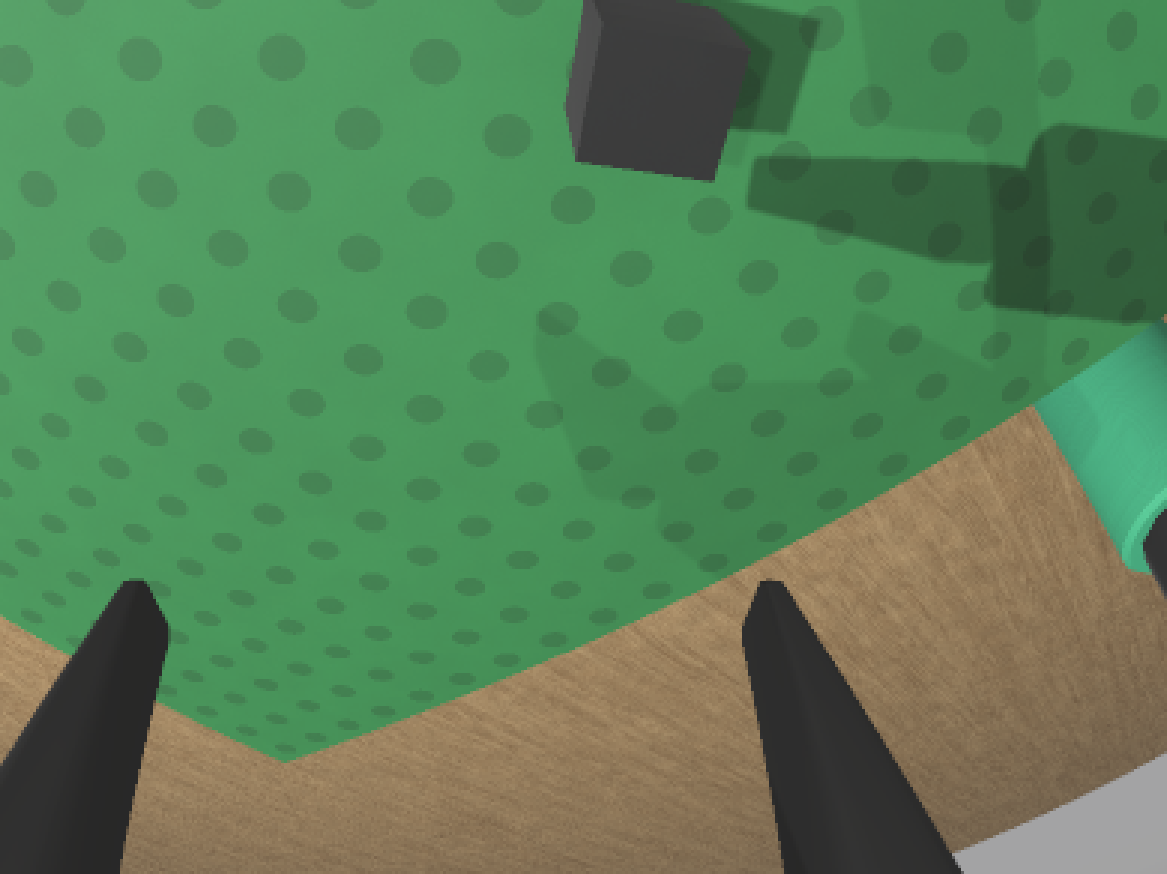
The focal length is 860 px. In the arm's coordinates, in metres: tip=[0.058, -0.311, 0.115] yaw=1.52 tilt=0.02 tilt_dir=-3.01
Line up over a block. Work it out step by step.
Block: pixel (653, 85)
Going straight down, the gripper lands at: (468, 154)
Gap right in the image ≈ 0.040 m
Gap up in the image ≈ 0.032 m
Image right, in the arm's axes = (cos(yaw), sin(yaw)) = (cos(1.52), sin(1.52)) = (0.051, 0.999)
Image up, in the arm's axes = (-sin(yaw), cos(yaw)) = (-0.999, 0.051)
Move = gap right · image right + gap up · image up = 0.040 · (0.051, 0.999) + 0.032 · (-0.999, 0.051) = (-0.030, 0.042) m
Target = tip + move = (0.058, -0.311) + (-0.030, 0.042) = (0.028, -0.269) m
Length of the move = √((-0.030)² + 0.042²) = 0.052 m
Lined up before moving (within 0.02 m)? 0.052 ≥ 0.02, so no
